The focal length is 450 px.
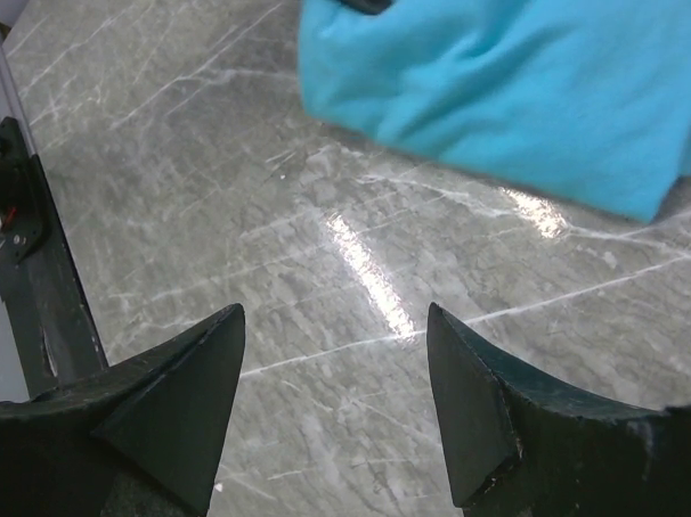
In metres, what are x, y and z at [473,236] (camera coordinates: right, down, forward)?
(0.078, -0.013, 0.272)

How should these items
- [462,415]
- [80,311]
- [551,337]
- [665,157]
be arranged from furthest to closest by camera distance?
[80,311] > [551,337] > [665,157] > [462,415]

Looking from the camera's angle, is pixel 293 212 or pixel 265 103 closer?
pixel 293 212

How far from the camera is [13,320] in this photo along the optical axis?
51.1cm

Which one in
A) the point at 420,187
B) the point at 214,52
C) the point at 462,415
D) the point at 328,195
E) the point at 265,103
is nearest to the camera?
the point at 462,415

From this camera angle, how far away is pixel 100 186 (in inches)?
18.50

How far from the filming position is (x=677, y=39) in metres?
0.195

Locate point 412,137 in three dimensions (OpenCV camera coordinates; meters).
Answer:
(0.040, -0.073, 0.270)

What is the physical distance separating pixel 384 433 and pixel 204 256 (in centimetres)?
20.8

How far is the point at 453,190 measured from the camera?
0.282 meters

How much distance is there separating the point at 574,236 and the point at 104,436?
0.800 feet

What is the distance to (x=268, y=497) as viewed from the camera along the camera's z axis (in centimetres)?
31.9

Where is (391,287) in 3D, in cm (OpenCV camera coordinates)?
(3.0, 1.9, 29.4)

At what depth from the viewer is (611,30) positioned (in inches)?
8.06

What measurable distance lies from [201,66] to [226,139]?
3.41 inches

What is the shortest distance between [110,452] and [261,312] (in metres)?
0.277

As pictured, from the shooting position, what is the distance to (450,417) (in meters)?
0.113

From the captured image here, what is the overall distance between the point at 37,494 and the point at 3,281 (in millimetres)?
601

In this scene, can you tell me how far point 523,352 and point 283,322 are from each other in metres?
0.168

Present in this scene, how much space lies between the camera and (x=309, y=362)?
31.7cm

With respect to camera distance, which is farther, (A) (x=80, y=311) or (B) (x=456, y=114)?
(A) (x=80, y=311)

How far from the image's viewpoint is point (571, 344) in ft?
0.782

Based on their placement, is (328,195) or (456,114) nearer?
(456,114)
